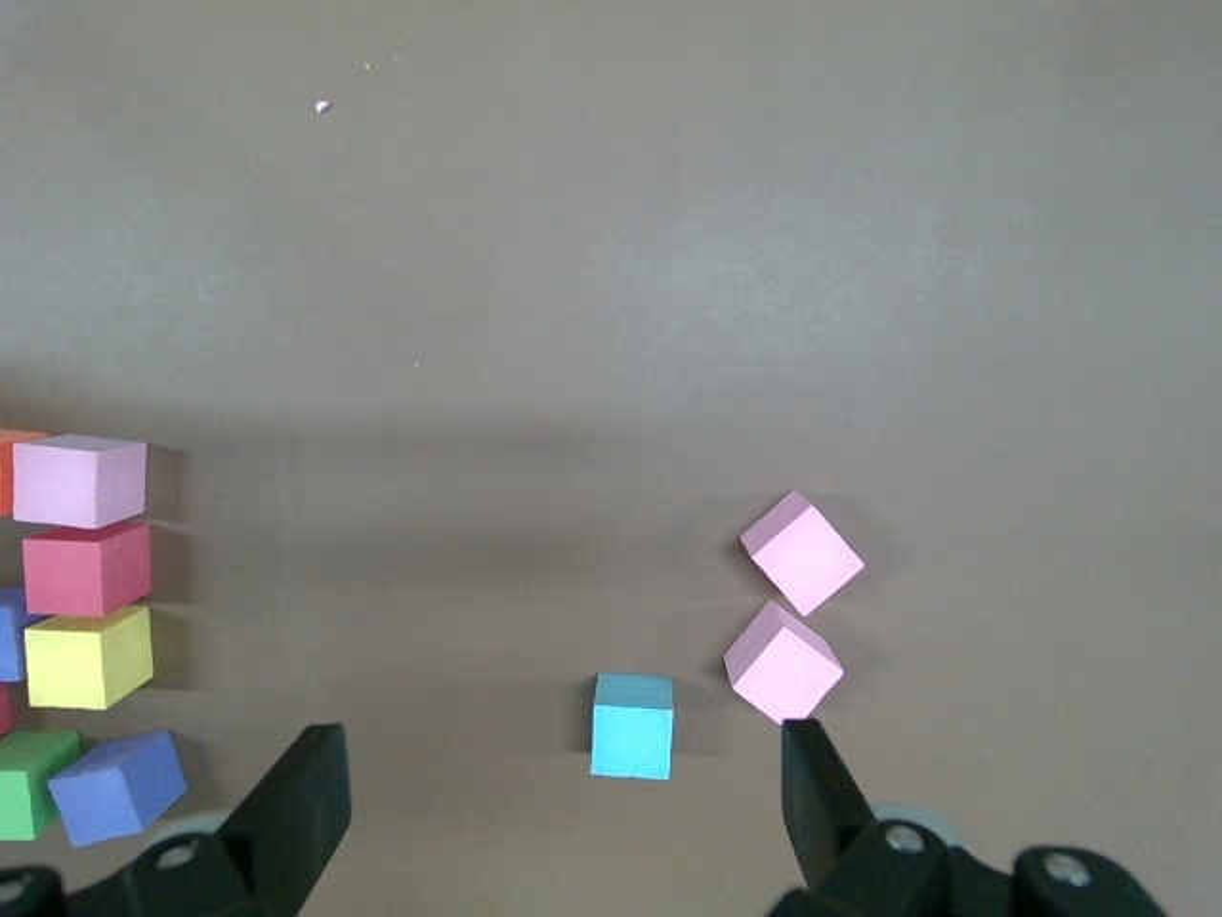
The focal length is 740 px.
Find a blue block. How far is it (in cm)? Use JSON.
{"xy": [634, 705], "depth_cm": 56.8}
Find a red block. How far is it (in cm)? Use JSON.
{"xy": [83, 572], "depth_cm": 55.3}
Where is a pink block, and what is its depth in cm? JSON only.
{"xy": [795, 545], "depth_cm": 53.8}
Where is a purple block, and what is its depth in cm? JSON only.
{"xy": [83, 482], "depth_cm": 54.3}
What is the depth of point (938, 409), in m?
0.577
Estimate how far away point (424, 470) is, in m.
0.595
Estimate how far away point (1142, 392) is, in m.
0.571
